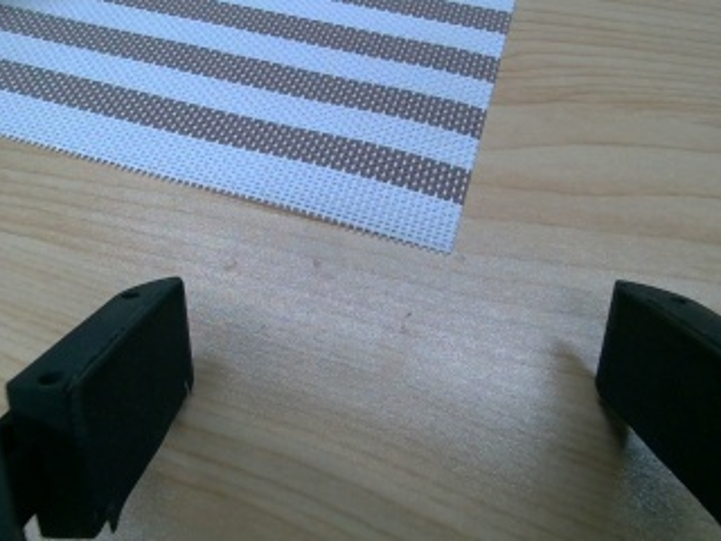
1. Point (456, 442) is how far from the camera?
About 9.7 centimeters.
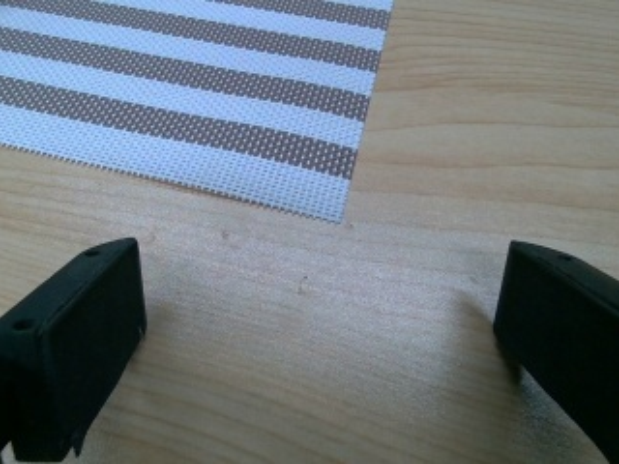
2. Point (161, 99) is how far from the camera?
About 13.3 centimeters.
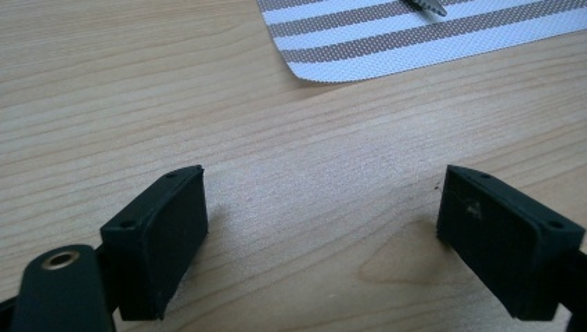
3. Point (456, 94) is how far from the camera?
About 13.1 centimeters.
